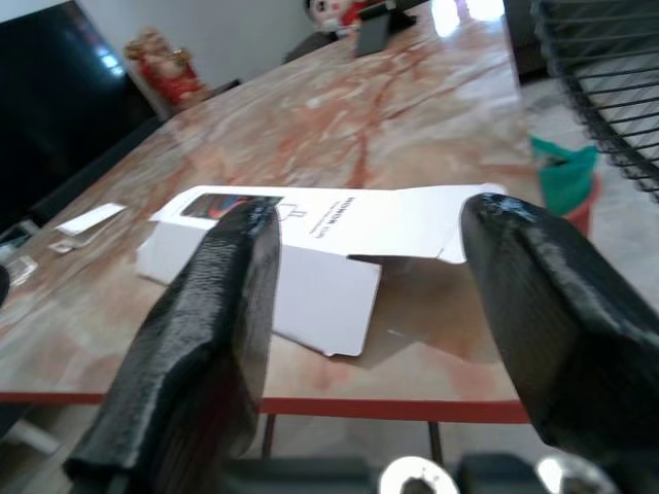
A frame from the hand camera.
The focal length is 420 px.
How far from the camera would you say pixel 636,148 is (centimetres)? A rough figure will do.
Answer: 21 cm.
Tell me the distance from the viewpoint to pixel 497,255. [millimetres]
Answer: 79 mm.
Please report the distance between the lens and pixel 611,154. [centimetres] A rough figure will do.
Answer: 23 cm.
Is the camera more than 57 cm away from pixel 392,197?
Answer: No.
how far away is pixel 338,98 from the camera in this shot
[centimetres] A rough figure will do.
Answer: 58 cm.
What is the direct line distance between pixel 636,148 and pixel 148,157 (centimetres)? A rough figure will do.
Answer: 89 cm.
